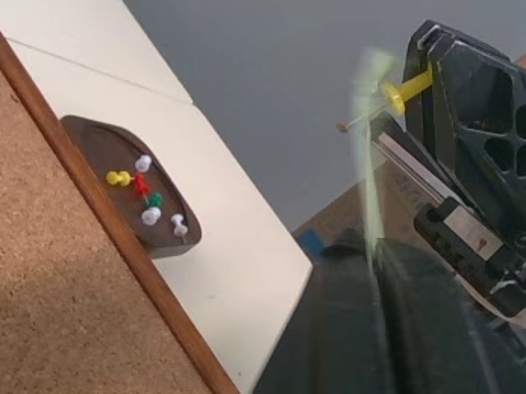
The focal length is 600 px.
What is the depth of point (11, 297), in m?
0.197
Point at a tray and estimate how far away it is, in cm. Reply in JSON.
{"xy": [82, 128], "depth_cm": 32.5}
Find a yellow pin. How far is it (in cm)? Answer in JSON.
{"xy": [407, 90], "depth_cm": 12.6}
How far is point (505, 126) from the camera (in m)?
0.130
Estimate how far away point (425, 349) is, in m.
0.066
